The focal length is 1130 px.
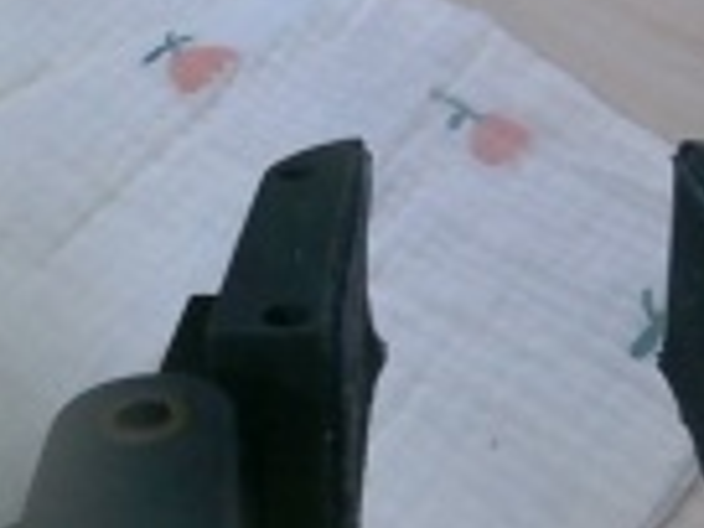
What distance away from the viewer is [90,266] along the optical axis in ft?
0.86

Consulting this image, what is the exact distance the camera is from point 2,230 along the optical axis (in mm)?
273

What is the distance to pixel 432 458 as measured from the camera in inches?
8.69

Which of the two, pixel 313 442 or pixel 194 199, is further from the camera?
pixel 194 199

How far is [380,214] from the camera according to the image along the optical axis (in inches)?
10.05

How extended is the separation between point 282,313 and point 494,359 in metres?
0.15

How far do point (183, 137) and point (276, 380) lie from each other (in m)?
0.21

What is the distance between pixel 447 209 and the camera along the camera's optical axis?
9.93 inches

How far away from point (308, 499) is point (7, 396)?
0.18 metres

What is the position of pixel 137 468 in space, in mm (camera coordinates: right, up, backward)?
(-12, -12, -68)

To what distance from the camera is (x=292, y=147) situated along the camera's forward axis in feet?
0.89

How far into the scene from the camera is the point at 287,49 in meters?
0.29

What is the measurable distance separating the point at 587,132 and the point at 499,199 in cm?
2.7

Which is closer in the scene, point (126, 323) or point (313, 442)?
point (313, 442)

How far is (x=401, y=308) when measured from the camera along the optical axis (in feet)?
0.79

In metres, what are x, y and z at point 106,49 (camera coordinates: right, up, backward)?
(-0.065, 0.058, -0.303)

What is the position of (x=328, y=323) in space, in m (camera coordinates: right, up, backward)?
(-0.001, -0.004, -0.077)

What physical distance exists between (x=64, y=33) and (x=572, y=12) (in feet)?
0.45

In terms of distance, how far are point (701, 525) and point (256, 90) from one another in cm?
14.9

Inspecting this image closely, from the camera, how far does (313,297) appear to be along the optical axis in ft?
0.26
